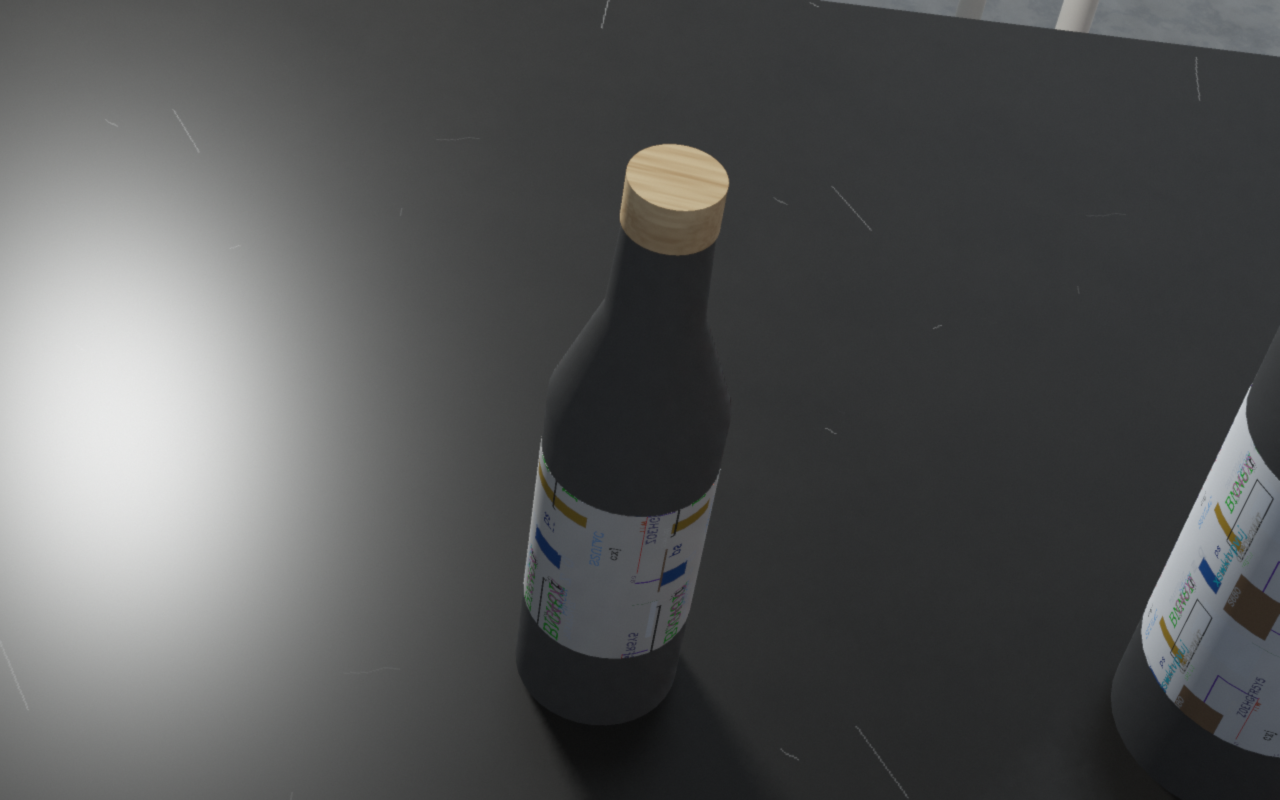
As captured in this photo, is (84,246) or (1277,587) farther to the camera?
(84,246)

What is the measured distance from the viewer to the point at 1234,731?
703 mm

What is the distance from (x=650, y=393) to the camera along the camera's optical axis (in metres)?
0.621

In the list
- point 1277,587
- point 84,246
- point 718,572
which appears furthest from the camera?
point 84,246

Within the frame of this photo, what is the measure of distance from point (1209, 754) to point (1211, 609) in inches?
2.52

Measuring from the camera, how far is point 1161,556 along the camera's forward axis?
82.1cm

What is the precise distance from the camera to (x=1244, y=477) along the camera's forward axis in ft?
2.147

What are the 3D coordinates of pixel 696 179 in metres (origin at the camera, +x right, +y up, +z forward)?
(0.016, 0.064, 0.587)

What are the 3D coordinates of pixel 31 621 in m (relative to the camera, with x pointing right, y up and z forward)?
(-0.220, -0.080, 0.733)

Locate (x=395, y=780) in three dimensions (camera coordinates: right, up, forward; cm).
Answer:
(-8.5, -13.2, 70.4)

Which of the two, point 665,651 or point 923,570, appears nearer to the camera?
point 665,651

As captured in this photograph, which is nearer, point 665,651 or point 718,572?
point 665,651

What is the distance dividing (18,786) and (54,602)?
7.9 cm

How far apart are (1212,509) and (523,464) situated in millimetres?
275

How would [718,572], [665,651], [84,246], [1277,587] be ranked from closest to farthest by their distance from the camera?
[1277,587]
[665,651]
[718,572]
[84,246]

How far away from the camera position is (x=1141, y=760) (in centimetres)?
74.4

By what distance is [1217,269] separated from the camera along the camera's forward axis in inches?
37.53

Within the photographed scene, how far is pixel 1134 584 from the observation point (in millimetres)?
808

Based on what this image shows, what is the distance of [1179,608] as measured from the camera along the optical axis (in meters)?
0.703

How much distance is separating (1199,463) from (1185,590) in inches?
6.89

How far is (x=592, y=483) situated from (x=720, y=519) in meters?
0.172

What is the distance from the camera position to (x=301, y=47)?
38.95 inches

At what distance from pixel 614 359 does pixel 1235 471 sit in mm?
209
